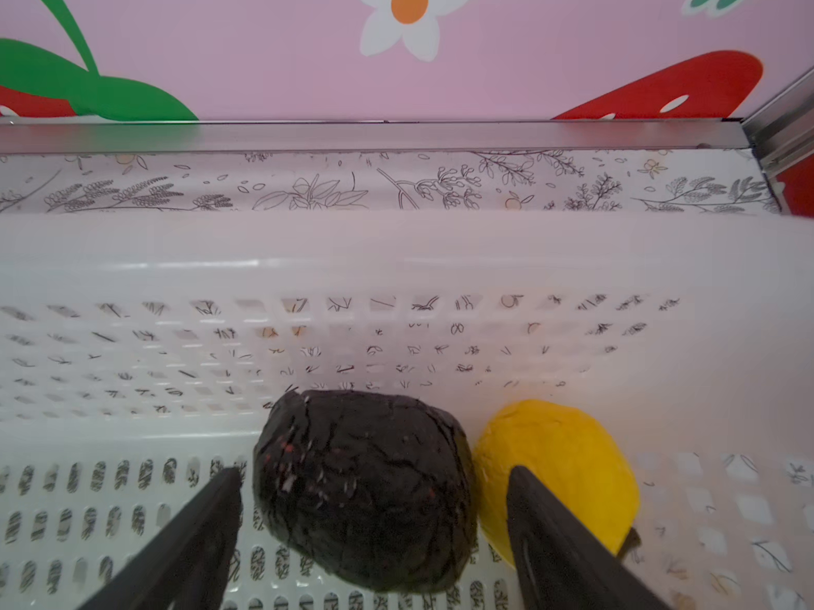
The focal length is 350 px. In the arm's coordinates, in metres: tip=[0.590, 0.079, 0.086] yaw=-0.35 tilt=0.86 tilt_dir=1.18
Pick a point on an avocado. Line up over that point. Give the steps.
Avocado: at (361, 494)
Going straight down, the gripper lands at: (370, 488)
Gap right in the image ≈ -0.003 m
Gap up in the image ≈ -0.001 m
Image right, in the arm's axes = (cos(yaw), sin(yaw)) = (cos(-0.35), sin(-0.35)) = (0.939, -0.343)
Image up, in the arm's axes = (-sin(yaw), cos(yaw)) = (0.343, 0.939)
Move = gap right × image right + gap up × image up = -0.003 × (0.939, -0.343) + (-0.001) × (0.343, 0.939) = (-0.003, 0.000) m
Target = tip + move = (0.590, 0.079) + (-0.003, 0.000) = (0.587, 0.079) m
Length of the move = √((-0.003)² + 0.000²) = 0.003 m
Lined up already (within 0.02 m)? 0.003 < 0.02, so yes
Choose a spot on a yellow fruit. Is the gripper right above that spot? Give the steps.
Yellow fruit: at (566, 456)
Going straight down, the gripper lands at: (370, 488)
Gap right in the image ≈ 0.061 m
Gap up in the image ≈ 0.007 m
Image right, in the arm's axes = (cos(yaw), sin(yaw)) = (cos(-0.35), sin(-0.35)) = (0.939, -0.343)
Image up, in the arm's axes = (-sin(yaw), cos(yaw)) = (0.343, 0.939)
Move = gap right × image right + gap up × image up = 0.061 × (0.939, -0.343) + 0.007 × (0.343, 0.939) = (0.060, -0.014) m
Target = tip + move = (0.590, 0.079) + (0.060, -0.014) = (0.650, 0.065) m
Length of the move = √(0.060² + (-0.014)²) = 0.062 m
Lined up (within 0.02 m)? 0.062 ≥ 0.02, so no
